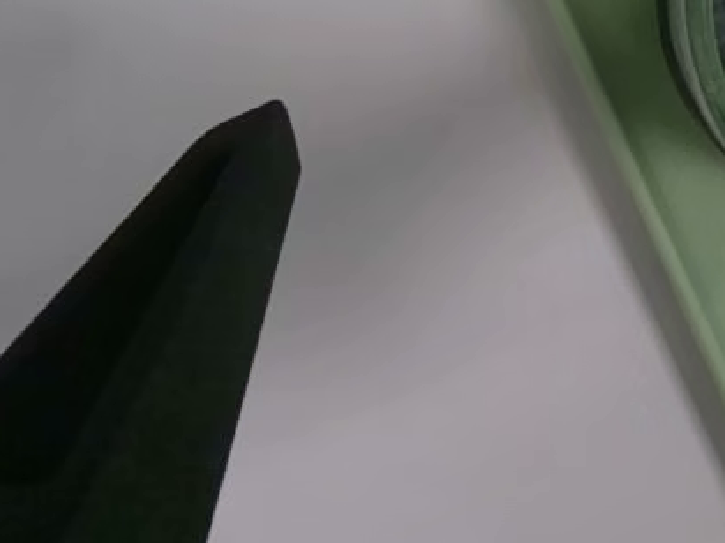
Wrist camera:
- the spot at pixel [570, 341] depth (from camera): 8.7 inches
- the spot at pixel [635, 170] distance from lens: 8.1 inches
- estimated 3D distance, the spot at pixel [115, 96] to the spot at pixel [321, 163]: 1.5 inches
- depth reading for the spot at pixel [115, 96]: 8.7 inches
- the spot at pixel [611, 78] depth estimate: 8.1 inches
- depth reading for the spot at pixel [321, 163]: 8.6 inches
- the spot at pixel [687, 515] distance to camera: 8.8 inches
